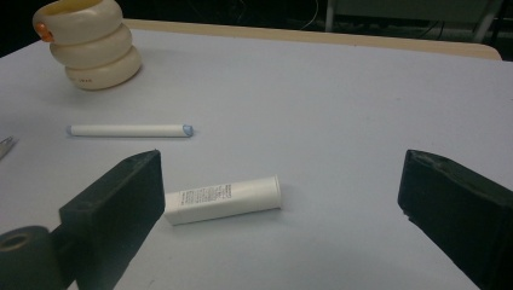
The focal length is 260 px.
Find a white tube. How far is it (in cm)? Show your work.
Location: (223, 198)
Edges: (219, 185), (224, 216)
Size in the image = sqrt((224 - 219)^2 + (216 - 185)^2) = 31 px
True size: about 2.3 cm
Depth = focal length * true size / size in the image = 260 * 2.3 / 31 = 19.3 cm
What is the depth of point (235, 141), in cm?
26.5
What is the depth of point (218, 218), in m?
0.205
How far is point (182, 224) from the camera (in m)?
0.204
